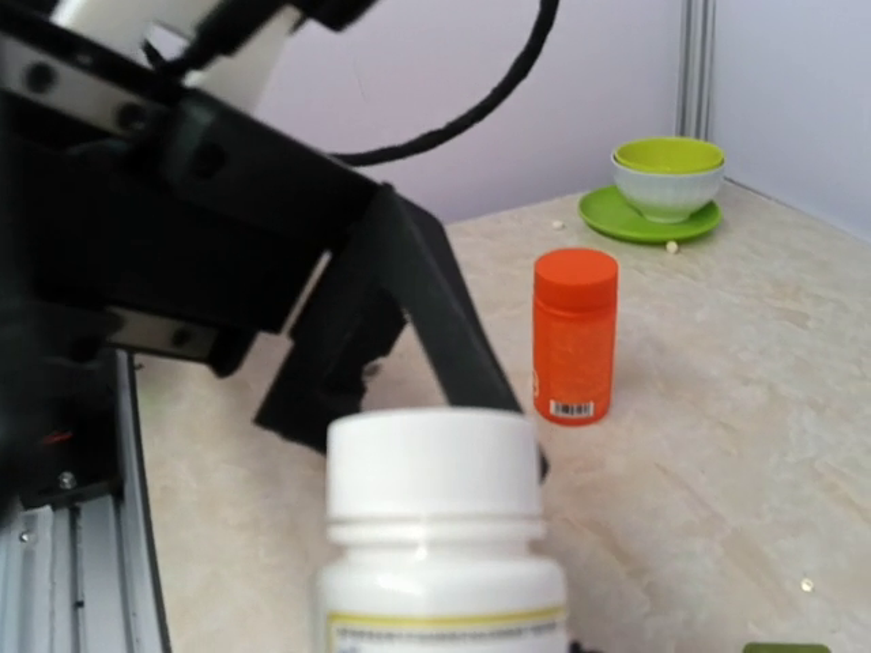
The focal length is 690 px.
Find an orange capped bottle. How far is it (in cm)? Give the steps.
Location: (574, 336)
Edge pixels: (575, 248), (575, 426)
Span in pixels = 426 - 248 = 178 px
Actual span ~ 11.6 cm
Distance from the camera = focal length * actual span / span in pixels = 690 * 11.6 / 178 = 45.0 cm
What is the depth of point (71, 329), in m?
0.127
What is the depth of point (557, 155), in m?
0.841
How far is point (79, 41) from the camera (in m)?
0.117
